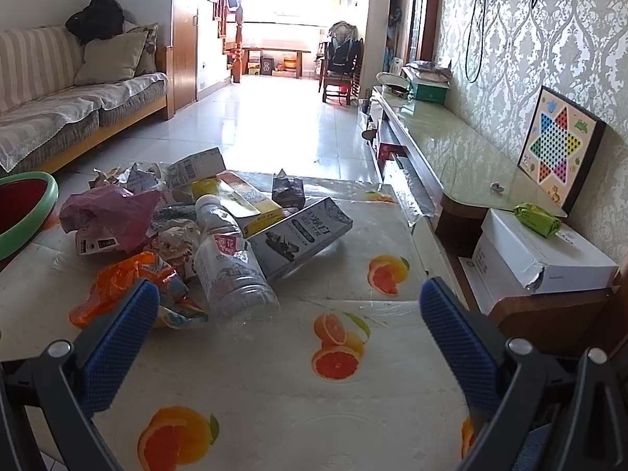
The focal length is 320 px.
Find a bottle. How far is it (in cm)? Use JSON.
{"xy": [240, 295], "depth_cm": 24.5}
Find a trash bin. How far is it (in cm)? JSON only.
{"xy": [27, 202], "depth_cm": 46.1}
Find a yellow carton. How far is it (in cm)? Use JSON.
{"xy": [252, 209], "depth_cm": 39.3}
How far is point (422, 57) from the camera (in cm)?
192.4
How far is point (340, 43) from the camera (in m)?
3.07
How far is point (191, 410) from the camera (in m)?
0.20
